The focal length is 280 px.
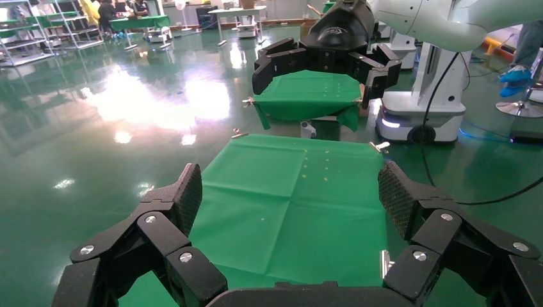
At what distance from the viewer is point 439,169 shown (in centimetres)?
155.0

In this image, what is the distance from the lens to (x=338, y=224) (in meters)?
0.766

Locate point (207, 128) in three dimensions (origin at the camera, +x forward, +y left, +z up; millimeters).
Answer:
(2440, 569, 252)

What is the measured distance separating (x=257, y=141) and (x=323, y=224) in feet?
1.669

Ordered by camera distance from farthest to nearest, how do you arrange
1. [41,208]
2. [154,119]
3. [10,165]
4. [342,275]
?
[154,119]
[10,165]
[41,208]
[342,275]

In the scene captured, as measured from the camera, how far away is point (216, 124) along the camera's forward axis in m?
2.500

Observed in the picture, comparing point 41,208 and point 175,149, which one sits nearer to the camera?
point 41,208

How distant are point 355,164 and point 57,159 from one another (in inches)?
84.84

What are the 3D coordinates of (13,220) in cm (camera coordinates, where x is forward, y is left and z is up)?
(151.1, 141.6, -35.1)

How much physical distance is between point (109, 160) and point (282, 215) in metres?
1.742

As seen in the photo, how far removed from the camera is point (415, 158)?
173.4 centimetres

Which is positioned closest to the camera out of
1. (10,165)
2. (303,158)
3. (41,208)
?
(303,158)

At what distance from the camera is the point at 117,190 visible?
1751mm

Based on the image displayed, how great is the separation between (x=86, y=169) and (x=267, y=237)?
175.8cm

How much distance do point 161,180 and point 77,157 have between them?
768mm

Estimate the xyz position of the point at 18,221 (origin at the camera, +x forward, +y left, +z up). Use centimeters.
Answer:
(151.1, 138.9, -35.5)

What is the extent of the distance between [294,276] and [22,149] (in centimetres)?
255.1

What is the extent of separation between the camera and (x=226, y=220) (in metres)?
0.778

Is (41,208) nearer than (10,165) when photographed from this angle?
Yes

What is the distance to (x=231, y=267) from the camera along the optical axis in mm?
650

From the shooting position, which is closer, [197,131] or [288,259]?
[288,259]

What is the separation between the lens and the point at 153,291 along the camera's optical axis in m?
0.596

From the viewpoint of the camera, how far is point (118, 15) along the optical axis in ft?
19.064
